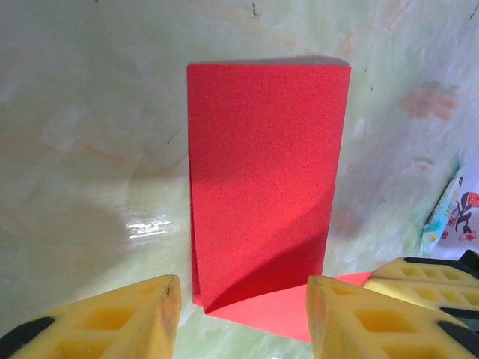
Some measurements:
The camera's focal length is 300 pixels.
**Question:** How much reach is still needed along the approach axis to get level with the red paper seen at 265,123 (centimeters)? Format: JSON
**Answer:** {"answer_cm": 4.8}

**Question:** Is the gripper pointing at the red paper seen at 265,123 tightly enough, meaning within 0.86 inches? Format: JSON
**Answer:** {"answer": false}

